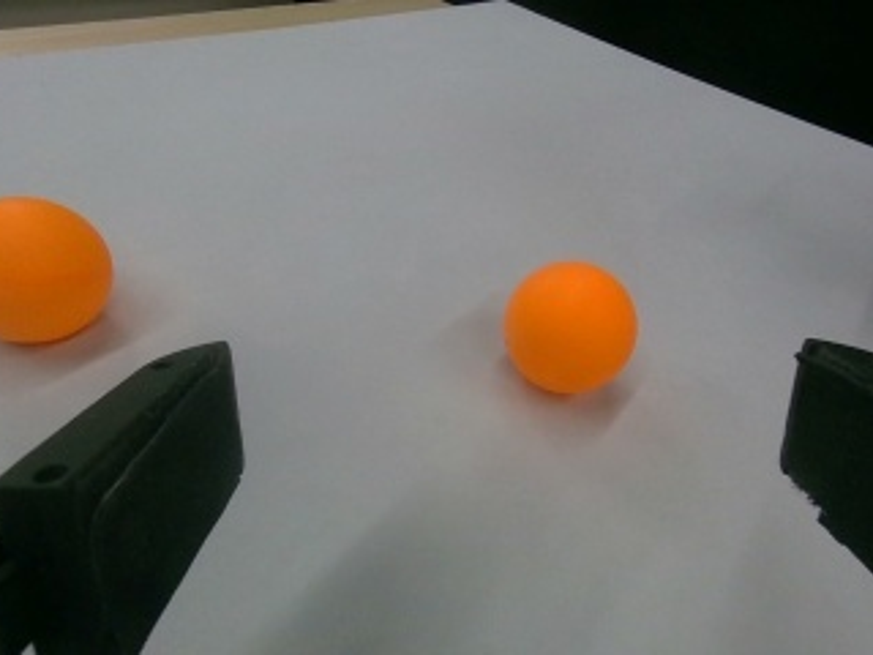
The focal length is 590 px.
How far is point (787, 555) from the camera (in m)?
0.16
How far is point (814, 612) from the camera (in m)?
0.15
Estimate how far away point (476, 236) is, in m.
0.25
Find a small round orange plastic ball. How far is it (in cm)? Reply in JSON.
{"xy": [23, 260], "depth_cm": 14.9}
